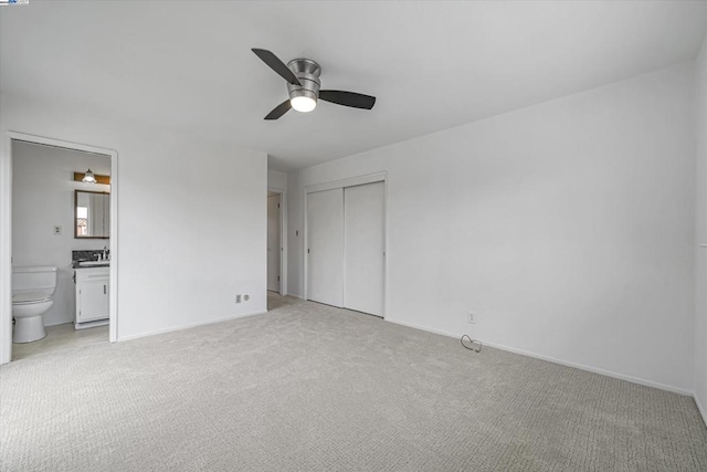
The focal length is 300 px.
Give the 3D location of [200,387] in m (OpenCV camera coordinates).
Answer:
(-1.20, 1.18, 2.34)

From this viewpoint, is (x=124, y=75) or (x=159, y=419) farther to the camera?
(x=124, y=75)

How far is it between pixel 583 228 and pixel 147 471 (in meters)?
3.53

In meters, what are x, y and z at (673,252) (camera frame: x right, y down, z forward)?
(2.45, 0.13, 2.29)

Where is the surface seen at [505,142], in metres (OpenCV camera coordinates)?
(1.60, -0.99, 3.15)

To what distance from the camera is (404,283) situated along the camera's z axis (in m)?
4.04

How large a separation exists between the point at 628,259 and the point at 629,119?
3.77 ft

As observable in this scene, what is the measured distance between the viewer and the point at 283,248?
6.07 meters

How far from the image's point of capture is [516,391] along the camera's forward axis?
2.30 metres

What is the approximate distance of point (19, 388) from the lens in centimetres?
231

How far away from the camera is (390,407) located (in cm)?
208

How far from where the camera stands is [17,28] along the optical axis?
1.88 m

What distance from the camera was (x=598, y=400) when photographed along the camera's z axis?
7.15 ft

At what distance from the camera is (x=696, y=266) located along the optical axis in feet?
7.16

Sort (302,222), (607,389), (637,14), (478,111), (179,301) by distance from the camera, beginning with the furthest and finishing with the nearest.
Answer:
(302,222), (179,301), (478,111), (607,389), (637,14)

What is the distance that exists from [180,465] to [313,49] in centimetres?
259

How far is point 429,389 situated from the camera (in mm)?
2326

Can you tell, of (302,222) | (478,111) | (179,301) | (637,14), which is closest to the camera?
(637,14)

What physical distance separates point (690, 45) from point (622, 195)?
1.06 meters

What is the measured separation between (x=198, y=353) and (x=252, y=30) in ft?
9.46

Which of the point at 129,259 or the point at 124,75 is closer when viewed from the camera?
the point at 124,75

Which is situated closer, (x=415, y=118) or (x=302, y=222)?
(x=415, y=118)

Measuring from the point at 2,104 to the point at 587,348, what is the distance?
5.74 m
